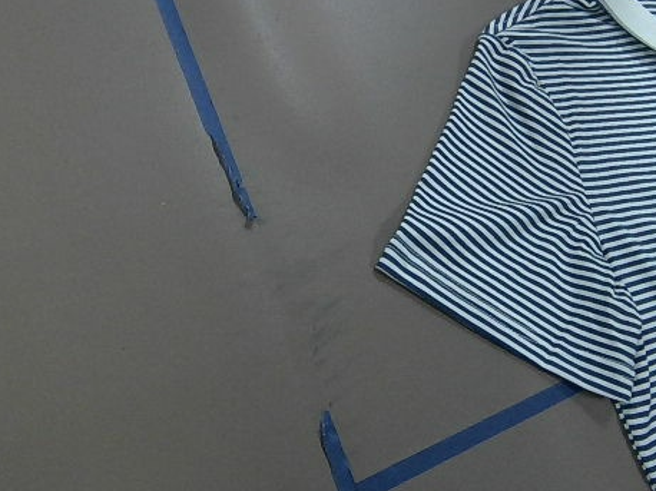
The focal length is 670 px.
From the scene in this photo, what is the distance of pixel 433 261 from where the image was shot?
15.15 inches

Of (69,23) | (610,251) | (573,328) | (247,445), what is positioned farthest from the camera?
(610,251)

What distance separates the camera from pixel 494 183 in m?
0.422

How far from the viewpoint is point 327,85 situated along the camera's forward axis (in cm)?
40.5

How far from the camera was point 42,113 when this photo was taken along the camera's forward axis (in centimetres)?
33.8

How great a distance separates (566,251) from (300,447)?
21.0cm

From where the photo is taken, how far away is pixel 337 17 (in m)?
0.424

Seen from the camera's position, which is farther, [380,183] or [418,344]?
[380,183]

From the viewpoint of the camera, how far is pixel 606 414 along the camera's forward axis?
395mm

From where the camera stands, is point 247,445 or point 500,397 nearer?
point 247,445

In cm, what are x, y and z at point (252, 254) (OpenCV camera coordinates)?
(-4.0, 0.4, 35.3)

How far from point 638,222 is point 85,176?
35.2 centimetres

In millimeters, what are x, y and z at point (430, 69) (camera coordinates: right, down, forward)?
(68, -117, 438)

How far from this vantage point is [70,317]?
312 millimetres

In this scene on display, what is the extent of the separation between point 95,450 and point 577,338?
273mm

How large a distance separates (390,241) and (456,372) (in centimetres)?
8.2

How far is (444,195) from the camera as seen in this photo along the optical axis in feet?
1.328

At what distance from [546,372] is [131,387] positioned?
0.232 metres

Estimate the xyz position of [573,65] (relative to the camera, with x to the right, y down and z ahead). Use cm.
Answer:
(18.0, -13.2, 48.3)

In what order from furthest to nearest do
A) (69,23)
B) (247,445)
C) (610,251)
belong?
(610,251) > (69,23) > (247,445)

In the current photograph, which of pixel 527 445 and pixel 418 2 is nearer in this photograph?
pixel 527 445

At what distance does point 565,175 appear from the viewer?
1.445 ft

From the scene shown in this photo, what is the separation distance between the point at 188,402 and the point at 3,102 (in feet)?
0.580
